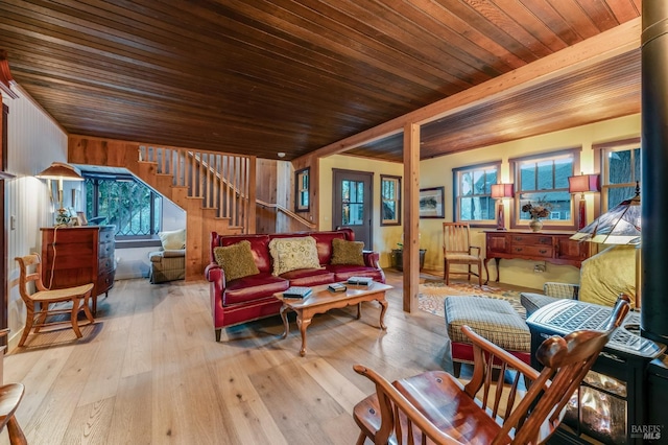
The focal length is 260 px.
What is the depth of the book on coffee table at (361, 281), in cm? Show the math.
Opposite edges: (347, 280), (372, 281)
Physical size ~ 28.4 cm
Apparent size = sqrt((372 - 347)**2 + (281 - 280)**2) = 25 px
Distance = focal length * physical size / apparent size = 260 * 28.4 / 25 = 295.4 cm
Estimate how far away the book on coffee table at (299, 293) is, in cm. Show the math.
Opposite edges: (283, 291), (311, 292)
Physical size ~ 27.3 cm
Apparent size = sqrt((311 - 283)**2 + (292 - 291)**2) = 28 px
Distance = focal length * physical size / apparent size = 260 * 27.3 / 28 = 253.5 cm
